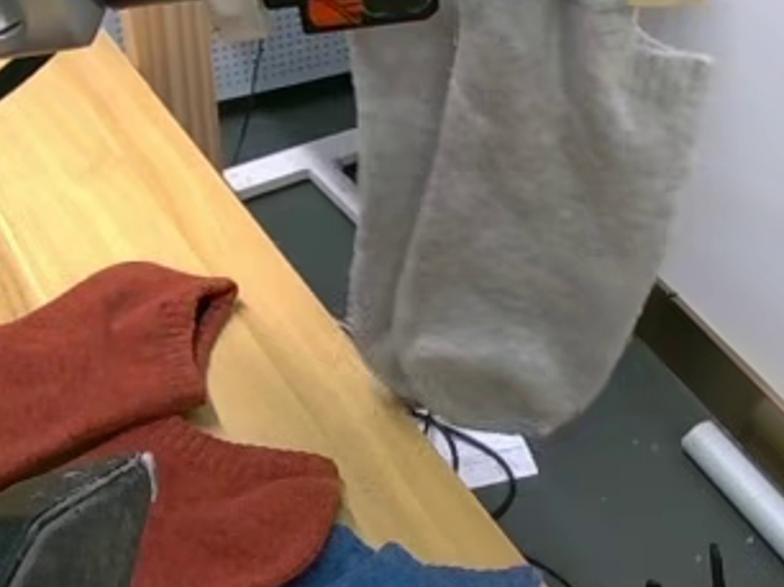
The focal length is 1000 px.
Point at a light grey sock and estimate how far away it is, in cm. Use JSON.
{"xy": [572, 116], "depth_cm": 25.9}
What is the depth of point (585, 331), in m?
0.301
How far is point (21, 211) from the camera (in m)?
0.442
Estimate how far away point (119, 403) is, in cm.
35.2
